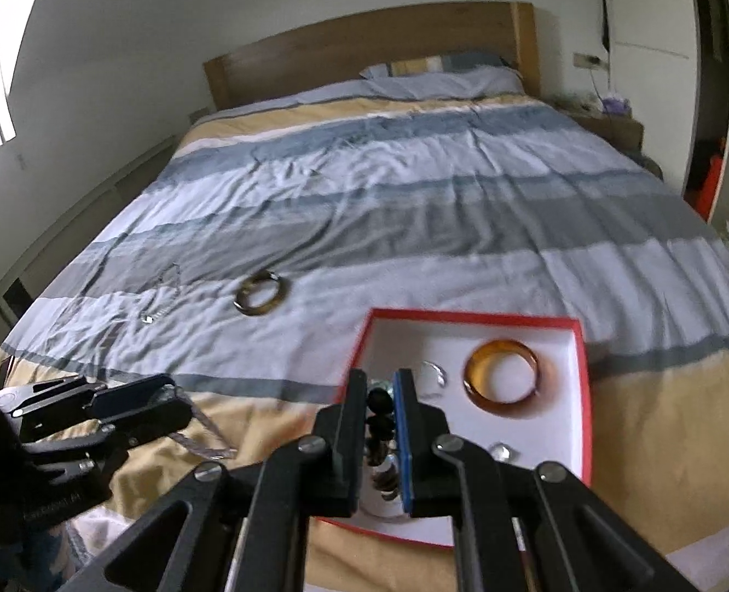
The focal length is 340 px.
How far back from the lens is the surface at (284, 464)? about 7.2 centimeters
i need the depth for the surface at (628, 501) about 16.2 centimeters
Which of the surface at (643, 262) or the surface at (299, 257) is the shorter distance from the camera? the surface at (643, 262)
